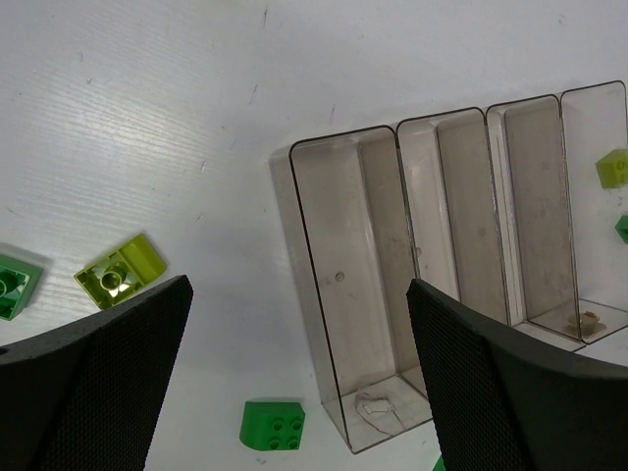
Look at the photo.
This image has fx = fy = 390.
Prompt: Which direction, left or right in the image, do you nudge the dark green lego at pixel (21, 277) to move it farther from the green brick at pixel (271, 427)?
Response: left

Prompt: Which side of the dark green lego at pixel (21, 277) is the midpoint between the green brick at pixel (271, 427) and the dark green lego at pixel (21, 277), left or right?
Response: right

